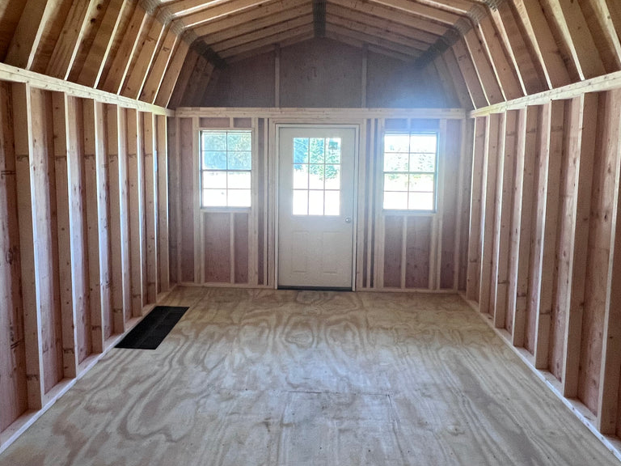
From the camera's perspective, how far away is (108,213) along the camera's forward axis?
405 cm

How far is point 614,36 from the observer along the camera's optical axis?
2.54 metres

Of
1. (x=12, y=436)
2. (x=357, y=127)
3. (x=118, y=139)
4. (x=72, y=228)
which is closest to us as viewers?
(x=12, y=436)

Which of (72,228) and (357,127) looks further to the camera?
(357,127)

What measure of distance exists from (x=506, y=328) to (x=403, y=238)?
1.61 m

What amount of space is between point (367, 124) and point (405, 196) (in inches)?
38.2

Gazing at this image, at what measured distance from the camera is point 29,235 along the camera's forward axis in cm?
281

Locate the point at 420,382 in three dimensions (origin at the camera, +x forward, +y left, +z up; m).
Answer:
(3.60, -0.80, -1.08)

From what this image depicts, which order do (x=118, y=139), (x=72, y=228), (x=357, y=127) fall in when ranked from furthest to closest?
(x=357, y=127) > (x=118, y=139) > (x=72, y=228)

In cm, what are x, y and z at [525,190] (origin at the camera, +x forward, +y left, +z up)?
(399, -177, 37)

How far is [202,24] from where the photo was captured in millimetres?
4485

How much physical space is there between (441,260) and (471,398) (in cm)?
262

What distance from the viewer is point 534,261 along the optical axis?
3.97m

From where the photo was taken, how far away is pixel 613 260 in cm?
275

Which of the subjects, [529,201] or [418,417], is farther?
[529,201]

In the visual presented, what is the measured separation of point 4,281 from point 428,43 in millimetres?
4641

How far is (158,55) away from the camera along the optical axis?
4366 millimetres

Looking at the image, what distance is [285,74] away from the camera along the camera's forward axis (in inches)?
237

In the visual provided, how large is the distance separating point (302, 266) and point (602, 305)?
138 inches

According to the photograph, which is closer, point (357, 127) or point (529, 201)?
point (529, 201)

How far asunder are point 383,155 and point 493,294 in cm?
198

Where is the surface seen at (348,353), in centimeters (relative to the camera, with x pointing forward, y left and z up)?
(410, -31, -99)

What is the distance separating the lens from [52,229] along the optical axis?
3207 mm
